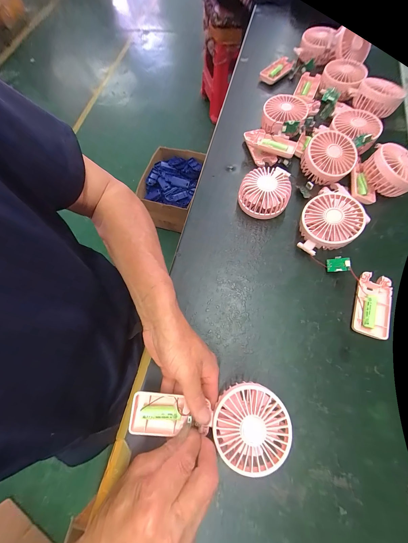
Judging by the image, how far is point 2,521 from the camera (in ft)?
2.449

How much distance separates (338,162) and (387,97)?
0.655 feet

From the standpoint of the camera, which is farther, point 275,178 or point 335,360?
point 275,178

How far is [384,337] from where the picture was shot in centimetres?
29.3

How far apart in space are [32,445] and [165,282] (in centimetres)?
23.8

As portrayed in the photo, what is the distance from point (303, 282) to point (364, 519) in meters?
0.281

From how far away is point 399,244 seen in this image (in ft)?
1.178

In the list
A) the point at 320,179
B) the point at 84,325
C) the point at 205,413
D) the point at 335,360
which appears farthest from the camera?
the point at 320,179

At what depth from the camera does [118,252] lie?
30.7 cm

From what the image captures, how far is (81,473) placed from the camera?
0.836 m

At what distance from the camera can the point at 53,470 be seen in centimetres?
85.5

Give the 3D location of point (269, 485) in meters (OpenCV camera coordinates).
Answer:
(0.078, 0.255, 0.253)

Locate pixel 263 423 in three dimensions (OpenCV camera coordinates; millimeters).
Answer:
(67, 171, 238)

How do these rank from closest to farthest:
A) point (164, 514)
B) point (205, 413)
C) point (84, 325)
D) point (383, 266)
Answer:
point (164, 514)
point (205, 413)
point (84, 325)
point (383, 266)

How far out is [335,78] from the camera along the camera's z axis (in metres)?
0.484

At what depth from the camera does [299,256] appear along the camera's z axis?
0.356 meters

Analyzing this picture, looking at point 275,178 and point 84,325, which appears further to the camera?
point 275,178

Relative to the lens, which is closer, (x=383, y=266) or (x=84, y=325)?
(x=84, y=325)

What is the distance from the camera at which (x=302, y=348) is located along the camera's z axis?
0.306 m

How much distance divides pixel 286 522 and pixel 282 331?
21.1 centimetres

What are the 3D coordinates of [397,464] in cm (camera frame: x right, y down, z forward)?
(23.2, 23.2, 25.4)

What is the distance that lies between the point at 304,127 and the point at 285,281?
305mm

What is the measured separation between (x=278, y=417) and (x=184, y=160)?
3.767ft
